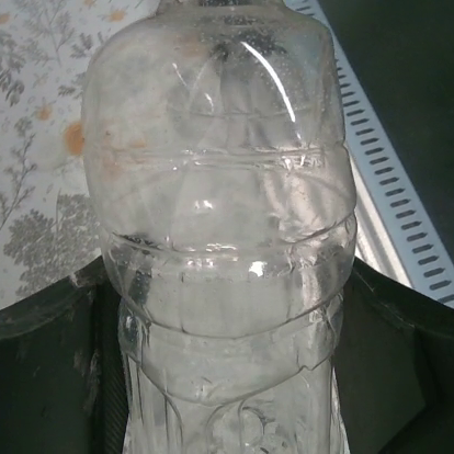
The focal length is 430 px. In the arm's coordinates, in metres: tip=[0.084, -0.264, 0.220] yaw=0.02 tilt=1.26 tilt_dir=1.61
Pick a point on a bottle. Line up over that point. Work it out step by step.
Bottle: at (217, 162)
Spot straight below the gripper: (233, 245)
Offset right in the image ≈ 0.002 m
Offset up in the image ≈ -0.008 m, after correcting for the viewing angle (in raw pixels, the point is above the landing spot)
Image right, in the arm's axes = (cos(yaw), sin(yaw)) = (cos(0.02), sin(0.02)) = (1.000, 0.020)
Image up, in the arm's axes = (-sin(yaw), cos(yaw)) = (-0.020, 1.000)
Move = offset right × image right + offset up × image up = 0.002 × (1.000, 0.020) + (-0.008) × (-0.020, 1.000) = (0.002, -0.008) m
Target = tip + move = (0.084, -0.264) + (0.002, -0.008) = (0.086, -0.272) m
Length of the move = √(0.002² + (-0.008)²) = 0.008 m
Lined up already (within 0.02 m)? 0.008 < 0.02, so yes
